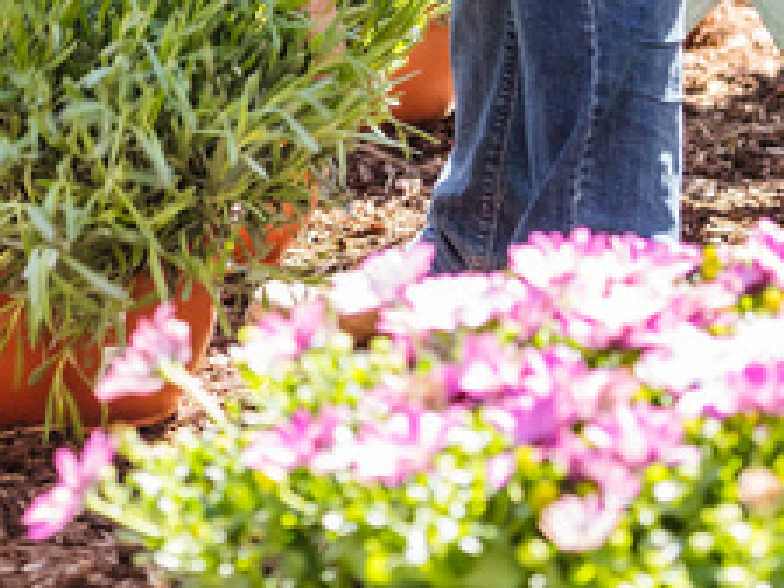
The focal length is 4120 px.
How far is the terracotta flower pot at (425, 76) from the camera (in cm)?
402.2
